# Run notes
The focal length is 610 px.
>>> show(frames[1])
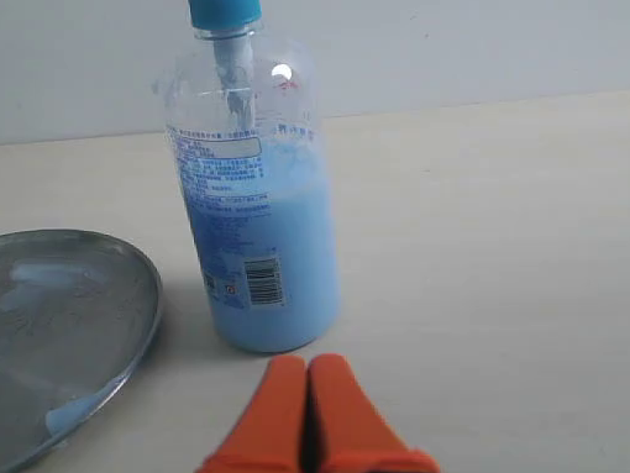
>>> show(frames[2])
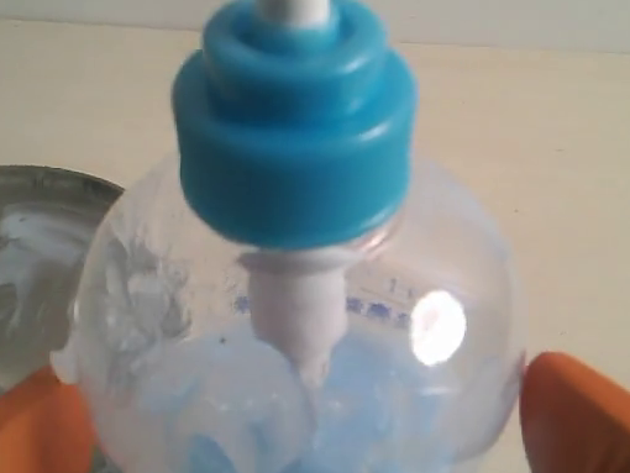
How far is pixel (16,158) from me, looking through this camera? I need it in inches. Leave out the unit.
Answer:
16.7
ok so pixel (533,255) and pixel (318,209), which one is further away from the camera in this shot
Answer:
pixel (533,255)
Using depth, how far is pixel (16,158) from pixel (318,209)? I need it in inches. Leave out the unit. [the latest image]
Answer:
16.0
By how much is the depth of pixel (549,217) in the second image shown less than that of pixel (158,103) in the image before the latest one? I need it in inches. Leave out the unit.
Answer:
12.2
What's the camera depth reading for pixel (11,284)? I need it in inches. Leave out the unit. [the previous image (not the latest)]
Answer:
18.8
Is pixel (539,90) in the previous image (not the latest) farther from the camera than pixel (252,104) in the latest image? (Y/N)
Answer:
Y
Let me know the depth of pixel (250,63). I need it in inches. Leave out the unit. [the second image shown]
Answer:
2.9
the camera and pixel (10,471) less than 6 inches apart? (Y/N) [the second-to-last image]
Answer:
N
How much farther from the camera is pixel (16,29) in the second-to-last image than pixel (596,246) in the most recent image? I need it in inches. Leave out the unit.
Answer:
11.1
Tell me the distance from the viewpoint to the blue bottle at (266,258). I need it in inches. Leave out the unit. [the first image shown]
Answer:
13.5
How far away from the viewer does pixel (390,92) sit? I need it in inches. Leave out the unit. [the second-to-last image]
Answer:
26.4
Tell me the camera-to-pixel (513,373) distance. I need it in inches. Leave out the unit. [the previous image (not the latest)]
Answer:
14.0
